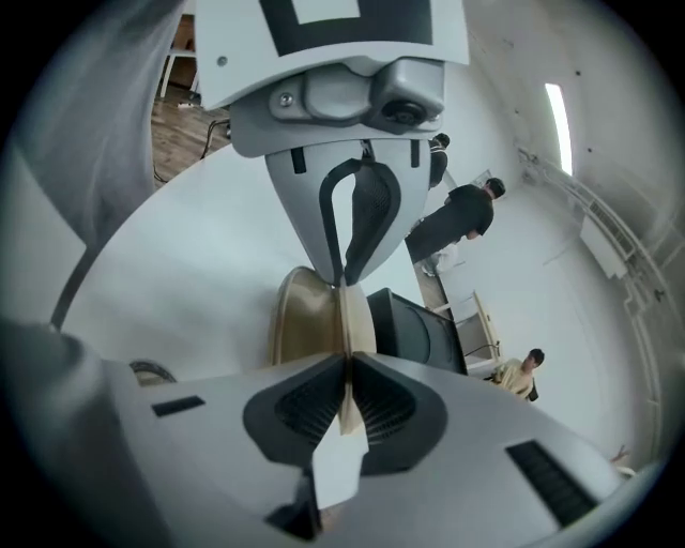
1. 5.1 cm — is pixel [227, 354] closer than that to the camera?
no
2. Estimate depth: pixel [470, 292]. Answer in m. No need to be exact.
2.51 m
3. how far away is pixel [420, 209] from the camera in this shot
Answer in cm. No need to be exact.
10 cm
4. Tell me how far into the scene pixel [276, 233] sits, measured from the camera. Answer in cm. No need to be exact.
23 cm
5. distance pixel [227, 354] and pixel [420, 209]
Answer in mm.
200 mm
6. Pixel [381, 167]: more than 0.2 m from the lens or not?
no
